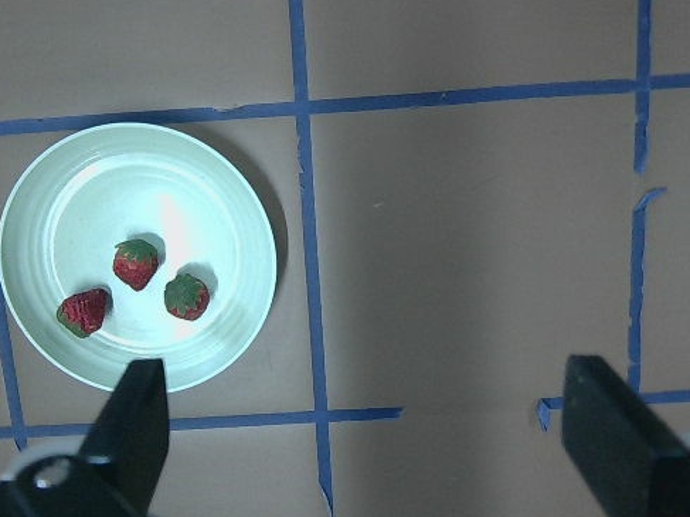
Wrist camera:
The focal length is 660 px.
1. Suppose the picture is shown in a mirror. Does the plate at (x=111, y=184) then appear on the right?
yes
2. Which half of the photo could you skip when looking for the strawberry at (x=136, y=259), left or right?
right
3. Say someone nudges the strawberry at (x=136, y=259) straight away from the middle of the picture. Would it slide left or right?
left
